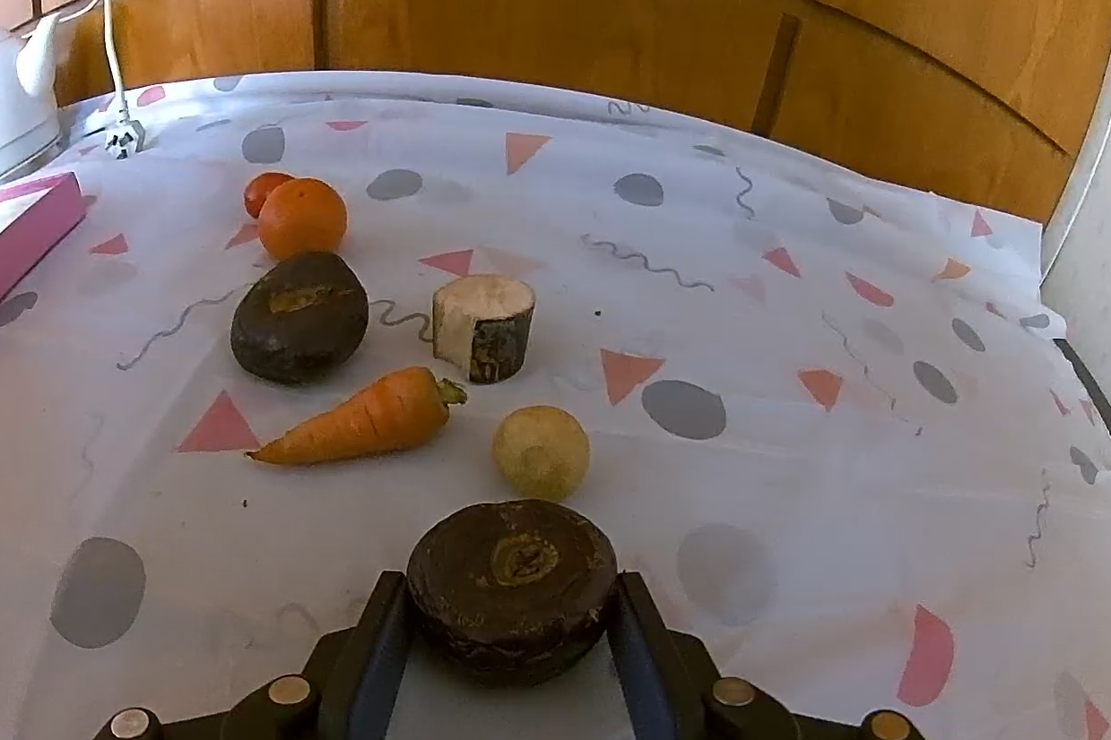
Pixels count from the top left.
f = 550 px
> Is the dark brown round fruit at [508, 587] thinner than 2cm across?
No.
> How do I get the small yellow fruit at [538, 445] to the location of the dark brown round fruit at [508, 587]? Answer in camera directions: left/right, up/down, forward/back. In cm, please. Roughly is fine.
1cm to the left; 3cm down; 4cm back.
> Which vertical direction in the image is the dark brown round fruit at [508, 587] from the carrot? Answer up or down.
Down.
